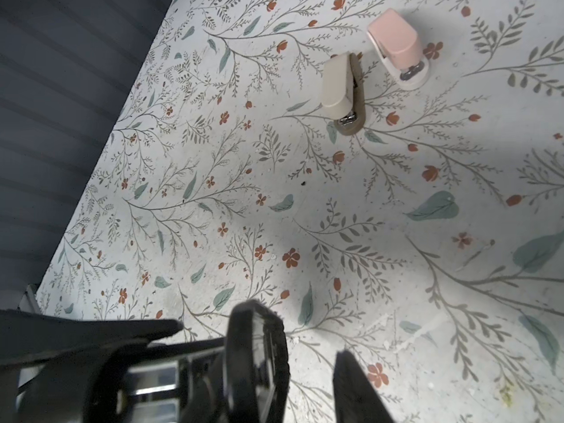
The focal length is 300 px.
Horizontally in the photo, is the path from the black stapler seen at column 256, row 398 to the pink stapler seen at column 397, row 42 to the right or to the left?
right
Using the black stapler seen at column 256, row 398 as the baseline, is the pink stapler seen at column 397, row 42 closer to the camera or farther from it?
farther
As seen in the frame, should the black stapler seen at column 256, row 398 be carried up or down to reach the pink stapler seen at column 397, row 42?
up
